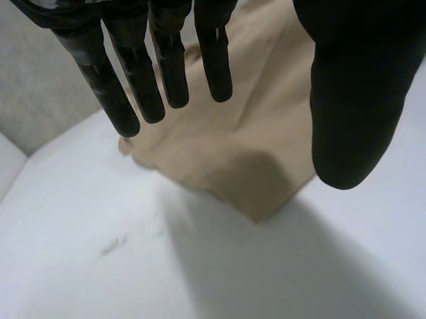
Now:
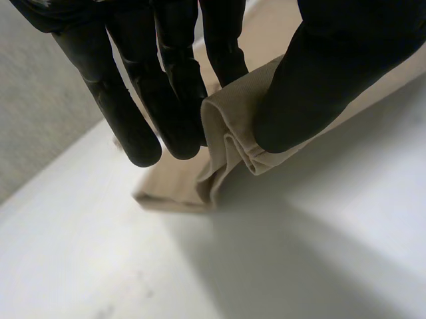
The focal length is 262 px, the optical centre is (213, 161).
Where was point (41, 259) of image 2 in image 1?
[74, 191]
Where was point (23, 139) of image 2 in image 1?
[74, 86]
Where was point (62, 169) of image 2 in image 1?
[103, 120]
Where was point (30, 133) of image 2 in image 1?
[80, 82]
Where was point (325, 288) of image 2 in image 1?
[328, 250]
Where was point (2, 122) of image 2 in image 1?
[58, 68]
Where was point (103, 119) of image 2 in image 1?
hidden
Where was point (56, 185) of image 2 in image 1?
[96, 133]
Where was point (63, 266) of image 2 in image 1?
[91, 199]
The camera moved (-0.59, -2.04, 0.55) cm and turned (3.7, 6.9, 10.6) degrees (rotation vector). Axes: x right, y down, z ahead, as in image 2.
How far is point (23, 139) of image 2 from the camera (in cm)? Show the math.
In image 1: (74, 86)
Lens distortion: small
Corrected for the turn = (74, 86) rotated by (-3.7, -6.9, -10.6) degrees = (22, 130)
Shift in y = 130 - 139 = -9 px, too small to triangulate
Estimated depth: about 62.5 cm
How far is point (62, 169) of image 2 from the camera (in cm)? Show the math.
In image 1: (103, 120)
Lens distortion: small
Corrected for the turn = (103, 120) rotated by (-3.7, -6.9, -10.6) degrees = (60, 160)
Shift in y = 160 - 169 = -9 px, too small to triangulate
Estimated depth: about 55.7 cm
